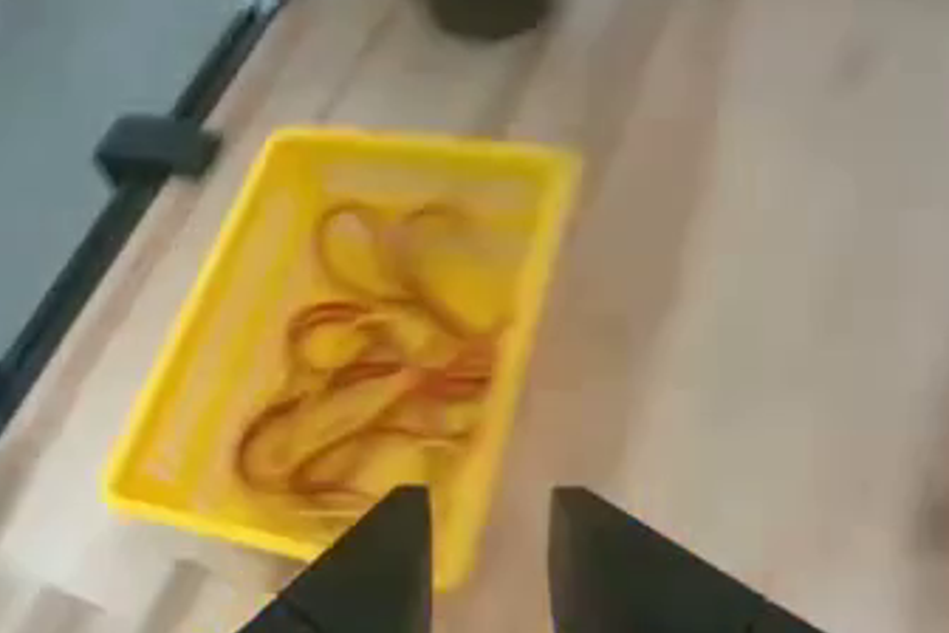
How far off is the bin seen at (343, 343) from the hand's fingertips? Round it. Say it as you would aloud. twenty-four centimetres
